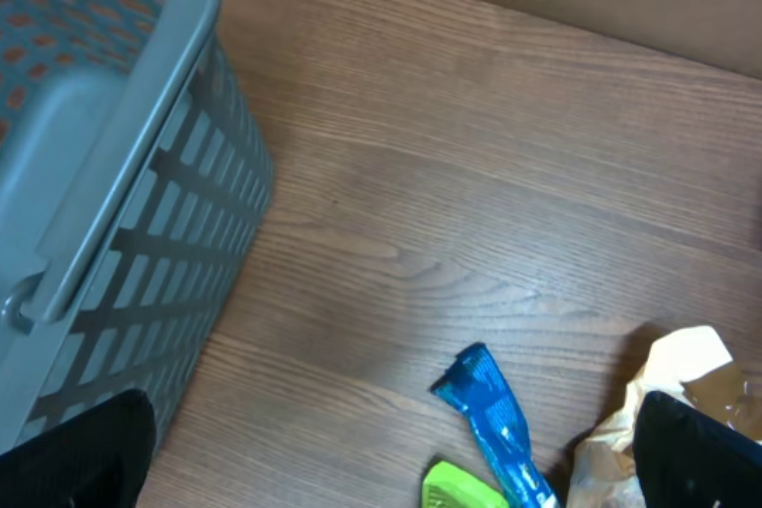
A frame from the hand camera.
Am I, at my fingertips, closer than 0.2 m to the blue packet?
no
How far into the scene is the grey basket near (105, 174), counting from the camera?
Approximately 0.144 m.
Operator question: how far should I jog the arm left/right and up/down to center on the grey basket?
The move is 0.089 m left and 0.032 m up.
